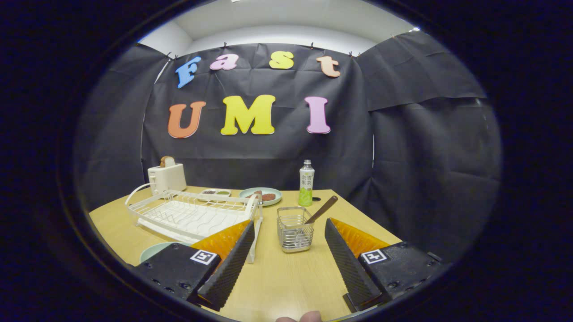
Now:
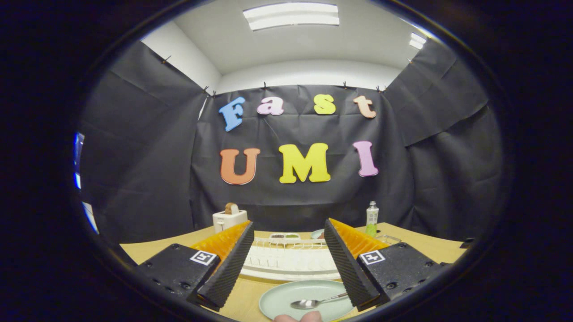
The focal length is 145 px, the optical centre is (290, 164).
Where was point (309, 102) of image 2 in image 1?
[265, 58]
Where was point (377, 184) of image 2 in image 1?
[329, 145]
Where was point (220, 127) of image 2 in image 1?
[173, 85]
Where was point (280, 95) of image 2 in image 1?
[238, 52]
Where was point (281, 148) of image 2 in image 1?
[225, 100]
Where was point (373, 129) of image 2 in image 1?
[332, 88]
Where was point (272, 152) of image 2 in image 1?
[217, 104]
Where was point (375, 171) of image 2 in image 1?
[326, 130]
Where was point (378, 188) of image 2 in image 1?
[330, 150]
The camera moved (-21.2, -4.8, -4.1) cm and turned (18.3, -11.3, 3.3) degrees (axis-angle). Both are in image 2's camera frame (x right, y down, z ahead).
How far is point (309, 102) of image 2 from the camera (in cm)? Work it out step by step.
Match in image 1: (265, 58)
Lens distortion: too large to triangulate
Depth ≈ 114.5 cm
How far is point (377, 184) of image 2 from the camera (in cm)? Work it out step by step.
Match in image 1: (329, 145)
Lens distortion: too large to triangulate
Depth ≈ 91.4 cm
